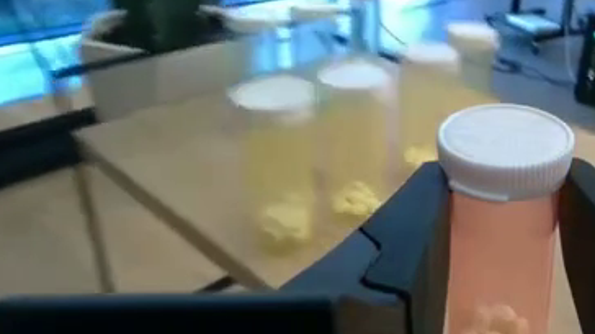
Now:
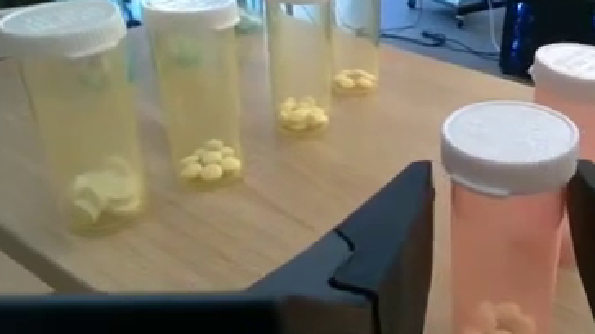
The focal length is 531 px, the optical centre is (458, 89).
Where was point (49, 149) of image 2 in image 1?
[252, 188]
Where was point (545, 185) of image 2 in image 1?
moved
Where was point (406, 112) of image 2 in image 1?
hidden
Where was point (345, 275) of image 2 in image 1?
on the gripper
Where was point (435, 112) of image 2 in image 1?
hidden
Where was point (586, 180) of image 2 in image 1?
on the gripper
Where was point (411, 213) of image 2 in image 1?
on the gripper
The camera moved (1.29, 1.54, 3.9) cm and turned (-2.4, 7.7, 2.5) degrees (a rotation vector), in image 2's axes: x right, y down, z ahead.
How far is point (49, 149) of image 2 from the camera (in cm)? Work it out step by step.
Match in image 1: (252, 188)
Lens distortion: too large to triangulate
Estimated depth ≈ 14.3 cm
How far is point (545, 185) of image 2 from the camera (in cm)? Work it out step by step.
Match in image 1: it moved, so can't triangulate
Estimated depth ≈ 9.4 cm
